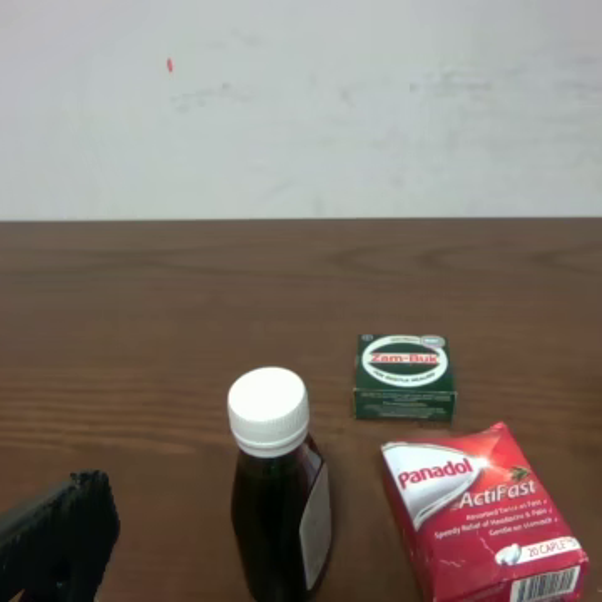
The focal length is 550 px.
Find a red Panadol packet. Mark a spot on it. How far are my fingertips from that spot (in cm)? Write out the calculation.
Where the fingertips would meet: pixel (354, 494), depth ~ 9.5 cm
Red Panadol packet: pixel (495, 550), depth ~ 22.8 cm
Ahead = object depth - fingertip depth = 22.8 - 9.5 = 13.3 cm
Right of the fingertips ~ 5.8 cm
Down from the fingertips ~ 7.1 cm
Total distance = sqrt(ahead**2 + right**2 + down**2) = sqrt(13.3**2 + 5.8**2 + 7.1**2) = 16.2 cm
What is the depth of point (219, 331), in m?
0.434
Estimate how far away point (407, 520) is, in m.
0.250
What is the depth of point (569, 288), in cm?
48.0
